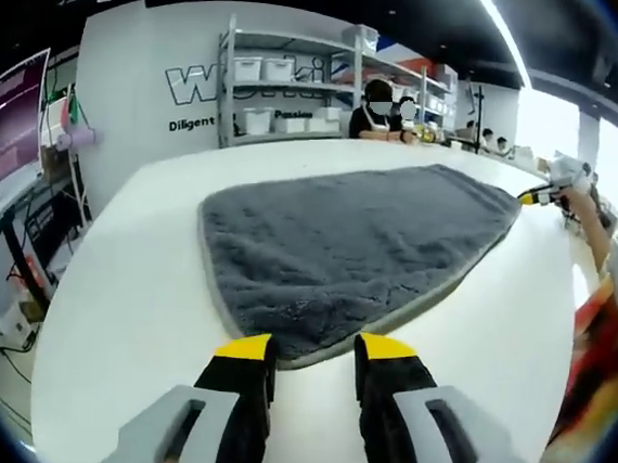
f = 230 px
(1) Report the depth difference of the surface at [490, 118] with respect to the surface at [224, 56].
A: 1.93 m
B: 2.81 m
Solution: A: 1.93 m
(2) camera to the surface at [215, 342] distance pls
A: 0.02 m
B: 0.03 m
C: 0.13 m
D: 0.06 m
Solution: C: 0.13 m
(3) Is the surface at [128, 133] further back in the scene than the surface at [203, 117]?
A: No
B: Yes
Solution: A: No
(4) What's the distance to the surface at [204, 58] from the camera position?
A: 5.64 m
B: 1.84 m
C: 3.22 m
D: 9.88 m
Solution: B: 1.84 m
(5) Where along the depth axis is the surface at [162, 98], counting from the camera?
A: 0.97 m
B: 1.79 m
Solution: B: 1.79 m
(6) Report the point-to-point distance between the surface at [128, 133] and the surface at [490, 118].
A: 6.98 m
B: 3.94 m
Solution: A: 6.98 m
